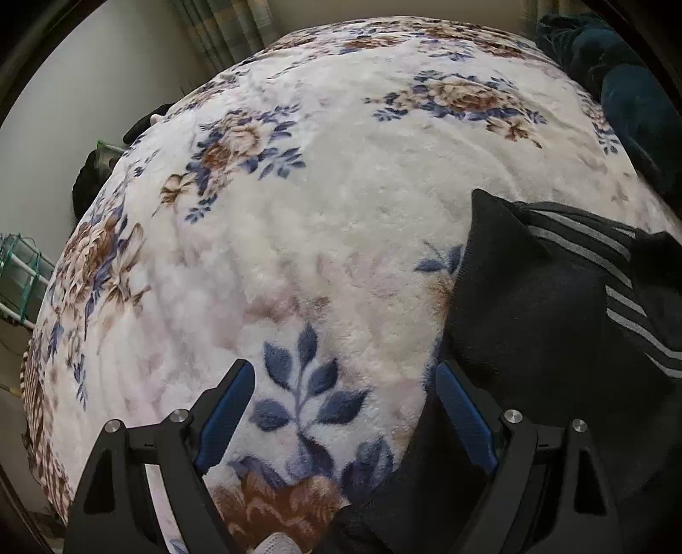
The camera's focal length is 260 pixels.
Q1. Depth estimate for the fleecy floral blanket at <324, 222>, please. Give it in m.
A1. 0.189 metres

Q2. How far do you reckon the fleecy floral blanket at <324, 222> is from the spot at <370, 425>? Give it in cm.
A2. 14.1 centimetres

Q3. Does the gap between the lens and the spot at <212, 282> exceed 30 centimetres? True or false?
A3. False

